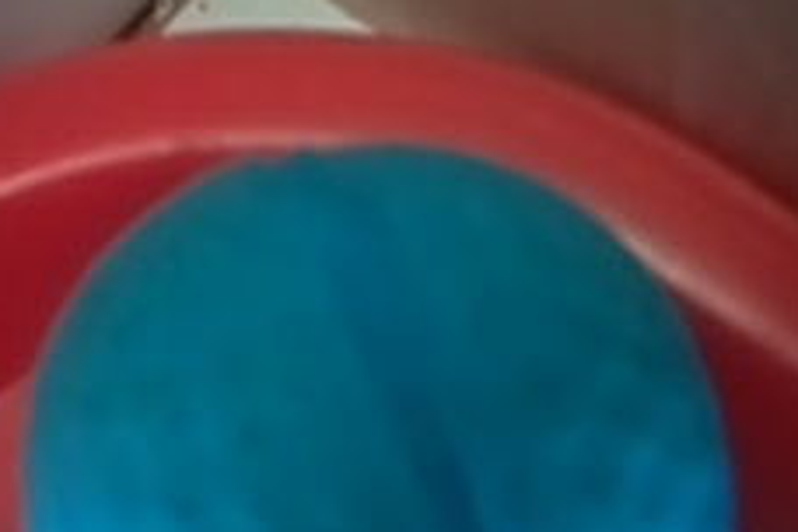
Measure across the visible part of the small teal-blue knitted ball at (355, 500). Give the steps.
True span ≈ 3.5 cm
Opposite edges: (26, 500), (729, 500)
Apparent span = 729 − 26 = 703 px
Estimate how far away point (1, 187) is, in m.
0.082
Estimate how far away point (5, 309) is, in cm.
8.9
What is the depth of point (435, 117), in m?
0.081
